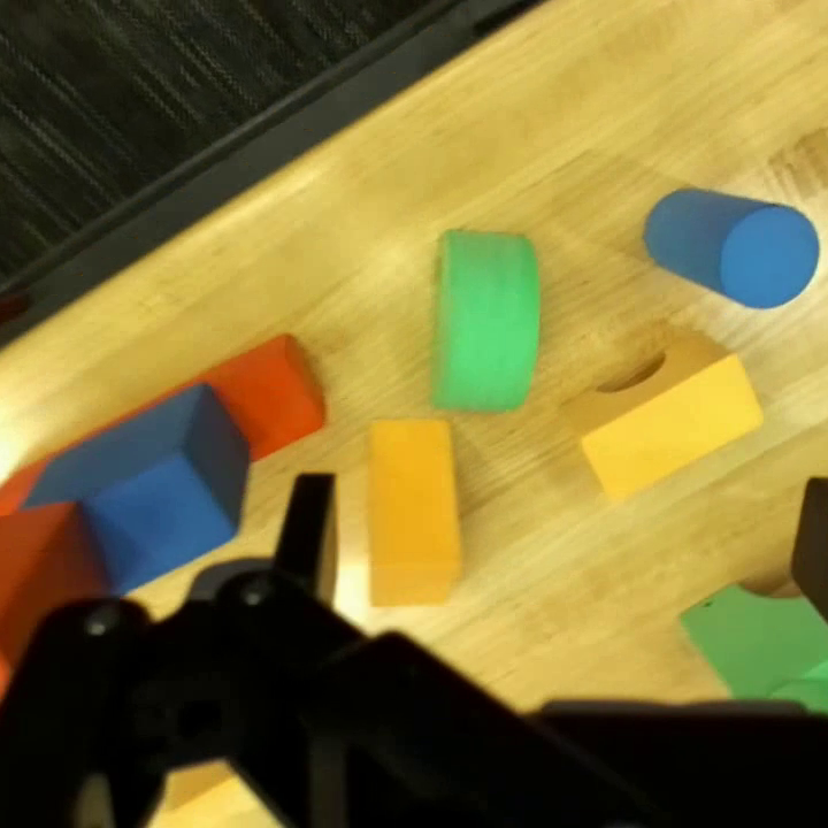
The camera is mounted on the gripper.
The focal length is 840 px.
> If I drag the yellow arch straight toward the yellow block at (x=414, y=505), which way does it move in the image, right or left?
Left.
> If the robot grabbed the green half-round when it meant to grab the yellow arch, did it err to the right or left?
Left.
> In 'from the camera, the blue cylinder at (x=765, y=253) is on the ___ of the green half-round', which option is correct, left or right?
Right.
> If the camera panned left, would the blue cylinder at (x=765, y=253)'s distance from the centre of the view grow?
Yes.
